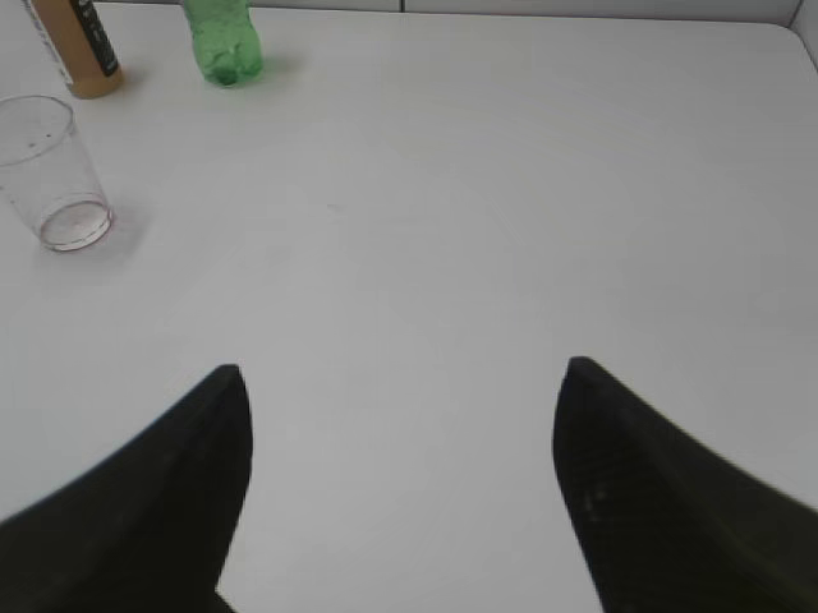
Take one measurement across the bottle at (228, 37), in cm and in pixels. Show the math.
Real span ~ 5.4 cm
Edges: (193, 46), (254, 31)
Span in pixels = sqrt((254 - 193)**2 + (46 - 31)**2) = 63 px
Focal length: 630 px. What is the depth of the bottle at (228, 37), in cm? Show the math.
Depth = focal length * real span / span in pixels = 630 * 5.4 / 63 = 54.0 cm
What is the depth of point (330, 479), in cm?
33.9
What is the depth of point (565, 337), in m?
0.395
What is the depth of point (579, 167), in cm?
49.5
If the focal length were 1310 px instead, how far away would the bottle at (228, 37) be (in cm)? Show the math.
Depth = focal length * real span / span in pixels = 1310 * 5.4 / 63 = 112.3 cm
